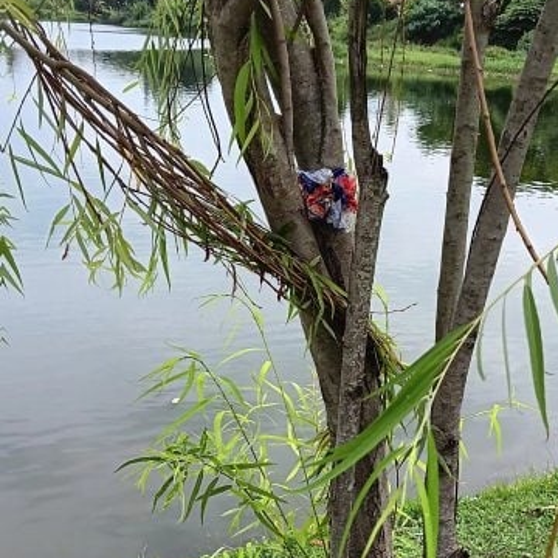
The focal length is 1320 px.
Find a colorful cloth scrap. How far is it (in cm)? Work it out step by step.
Position in the image: (330, 197)
Opposite edges: (309, 172), (354, 225)
Span in the image = √((354 - 309)² + (225 - 172)²) = 70 px
Actual span ≈ 10.5 cm
Depth = focal length · actual span / span in the image = 1320 · 10.5 / 70 = 198.0 cm
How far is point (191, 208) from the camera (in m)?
1.95
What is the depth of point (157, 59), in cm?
233.6
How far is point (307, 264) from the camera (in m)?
2.00
